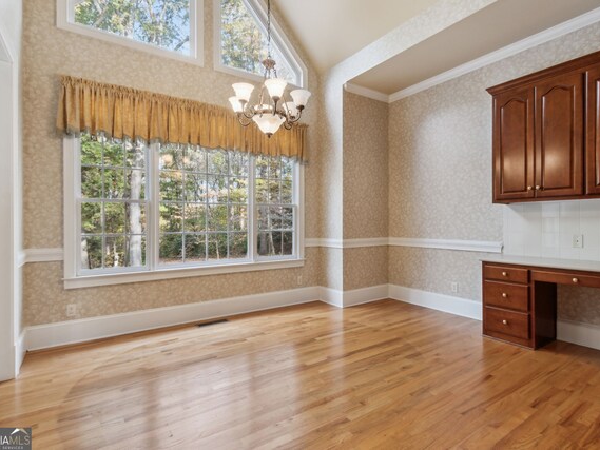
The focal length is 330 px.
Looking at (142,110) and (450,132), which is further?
(450,132)

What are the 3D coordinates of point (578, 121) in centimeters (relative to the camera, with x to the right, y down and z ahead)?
(247, -92, 291)

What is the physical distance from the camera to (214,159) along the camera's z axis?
4267 mm

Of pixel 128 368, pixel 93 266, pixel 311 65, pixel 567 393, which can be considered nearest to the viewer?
pixel 567 393

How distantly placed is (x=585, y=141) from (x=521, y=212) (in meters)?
0.98

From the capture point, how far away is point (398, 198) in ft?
16.9

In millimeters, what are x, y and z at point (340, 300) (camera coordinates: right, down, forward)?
(577, 1095, 4759)

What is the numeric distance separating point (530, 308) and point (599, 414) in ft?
3.81

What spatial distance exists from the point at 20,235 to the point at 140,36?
8.17 feet

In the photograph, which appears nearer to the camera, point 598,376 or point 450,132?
point 598,376

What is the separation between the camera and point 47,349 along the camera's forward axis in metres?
3.23

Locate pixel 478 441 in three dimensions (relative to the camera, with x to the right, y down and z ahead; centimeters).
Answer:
(100, 121, 185)

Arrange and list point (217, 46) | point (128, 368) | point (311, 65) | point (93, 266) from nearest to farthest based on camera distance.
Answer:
point (128, 368) → point (93, 266) → point (217, 46) → point (311, 65)

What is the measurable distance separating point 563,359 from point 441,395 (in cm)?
145

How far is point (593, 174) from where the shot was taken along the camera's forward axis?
9.32 feet

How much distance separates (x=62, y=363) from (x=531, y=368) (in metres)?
4.02

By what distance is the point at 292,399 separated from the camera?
228 centimetres

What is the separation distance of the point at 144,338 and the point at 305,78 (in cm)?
410

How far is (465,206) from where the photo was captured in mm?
4228

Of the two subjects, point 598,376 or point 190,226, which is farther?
point 190,226

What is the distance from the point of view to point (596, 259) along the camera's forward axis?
10.3 ft

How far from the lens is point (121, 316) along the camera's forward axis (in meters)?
3.62

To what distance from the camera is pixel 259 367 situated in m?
2.80
